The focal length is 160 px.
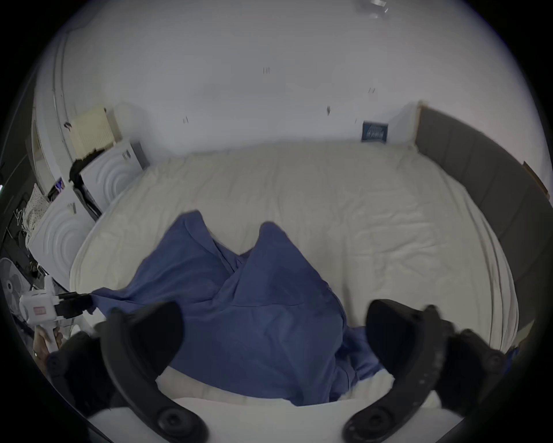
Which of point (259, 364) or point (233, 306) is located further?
point (233, 306)

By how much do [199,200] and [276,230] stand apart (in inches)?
13.12

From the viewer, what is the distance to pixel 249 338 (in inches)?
9.30

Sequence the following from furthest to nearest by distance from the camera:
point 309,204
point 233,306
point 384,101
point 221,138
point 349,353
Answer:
point 221,138
point 384,101
point 309,204
point 233,306
point 349,353

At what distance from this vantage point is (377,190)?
45.7cm

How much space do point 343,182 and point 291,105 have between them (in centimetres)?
65.2

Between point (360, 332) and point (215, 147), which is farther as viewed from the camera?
point (215, 147)

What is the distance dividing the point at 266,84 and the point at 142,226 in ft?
3.19

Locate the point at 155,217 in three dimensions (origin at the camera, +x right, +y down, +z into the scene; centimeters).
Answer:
(-46.1, -1.6, 51.5)

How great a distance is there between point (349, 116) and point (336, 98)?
13.6cm

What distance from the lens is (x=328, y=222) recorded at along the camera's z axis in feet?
1.30

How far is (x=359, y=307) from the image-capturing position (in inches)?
9.79

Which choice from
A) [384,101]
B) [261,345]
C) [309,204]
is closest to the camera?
[261,345]

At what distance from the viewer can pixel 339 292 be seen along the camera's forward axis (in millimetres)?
275

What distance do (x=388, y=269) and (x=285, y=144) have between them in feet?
2.71

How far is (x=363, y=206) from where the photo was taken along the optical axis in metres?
0.42

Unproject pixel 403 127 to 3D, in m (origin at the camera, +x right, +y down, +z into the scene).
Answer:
(0.823, -0.615, 0.733)

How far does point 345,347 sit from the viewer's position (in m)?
0.20

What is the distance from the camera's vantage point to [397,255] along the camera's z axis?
299 millimetres

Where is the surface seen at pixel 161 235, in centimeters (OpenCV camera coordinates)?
(-37.2, 4.3, 44.1)

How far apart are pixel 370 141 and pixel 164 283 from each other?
1218mm

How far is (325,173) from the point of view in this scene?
0.56 meters

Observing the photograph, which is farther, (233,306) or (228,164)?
(228,164)
